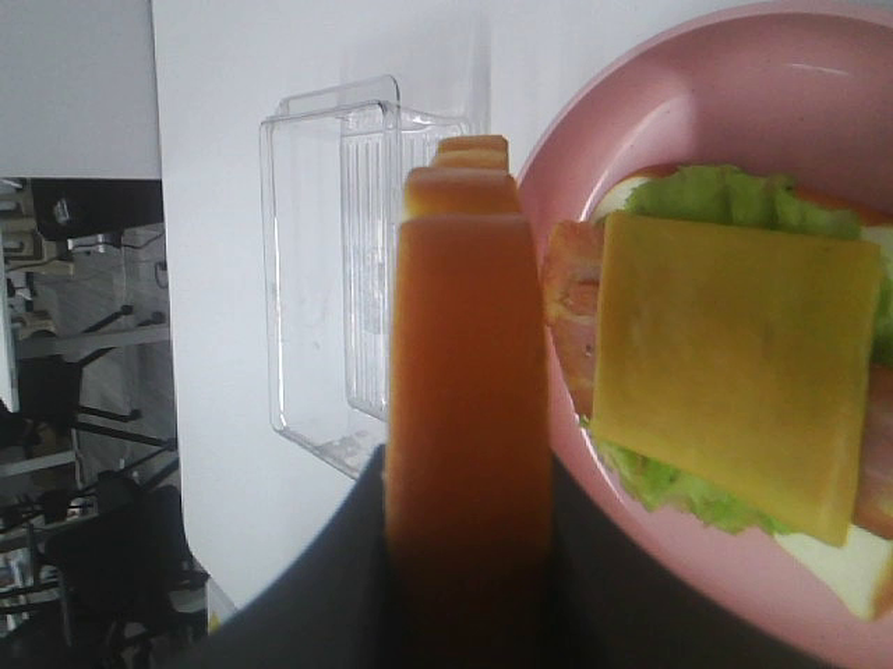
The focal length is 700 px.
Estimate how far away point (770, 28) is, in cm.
19.9
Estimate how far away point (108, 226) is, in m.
1.351
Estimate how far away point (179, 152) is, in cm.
64.5
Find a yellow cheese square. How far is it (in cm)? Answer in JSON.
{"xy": [733, 340], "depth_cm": 19.6}
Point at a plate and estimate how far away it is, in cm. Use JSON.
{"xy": [776, 87], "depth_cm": 21.4}
